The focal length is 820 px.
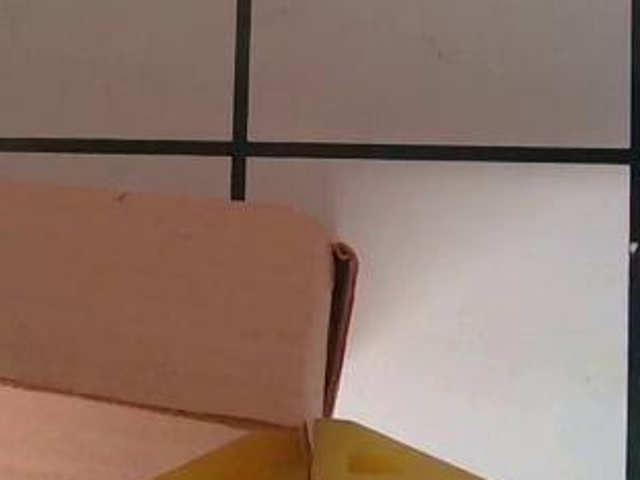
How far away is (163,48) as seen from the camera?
0.700ft

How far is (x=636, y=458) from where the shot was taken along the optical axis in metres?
0.203

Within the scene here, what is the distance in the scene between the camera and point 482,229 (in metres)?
0.205

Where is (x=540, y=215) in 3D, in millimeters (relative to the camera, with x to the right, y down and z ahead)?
(54, -6, 204)

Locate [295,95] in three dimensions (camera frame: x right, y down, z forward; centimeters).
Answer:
(-0.6, -3.8, 21.0)

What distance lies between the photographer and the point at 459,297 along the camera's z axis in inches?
8.14

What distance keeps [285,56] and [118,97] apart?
0.153 ft

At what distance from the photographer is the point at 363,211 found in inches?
8.22

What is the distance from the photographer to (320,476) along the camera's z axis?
7.8cm

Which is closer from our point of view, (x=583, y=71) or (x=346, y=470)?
(x=346, y=470)

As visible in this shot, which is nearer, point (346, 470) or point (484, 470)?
point (346, 470)

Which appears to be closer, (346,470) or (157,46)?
(346,470)

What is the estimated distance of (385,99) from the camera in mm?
207

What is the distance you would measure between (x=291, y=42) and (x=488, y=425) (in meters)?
0.109

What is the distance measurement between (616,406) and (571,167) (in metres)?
0.059

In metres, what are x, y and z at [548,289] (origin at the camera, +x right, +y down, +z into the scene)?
(0.056, 0.012, 0.204)

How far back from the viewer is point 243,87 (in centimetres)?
21.1

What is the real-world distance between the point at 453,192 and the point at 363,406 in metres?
0.059

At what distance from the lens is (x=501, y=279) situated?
0.673 feet

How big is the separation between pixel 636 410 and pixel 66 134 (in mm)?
162
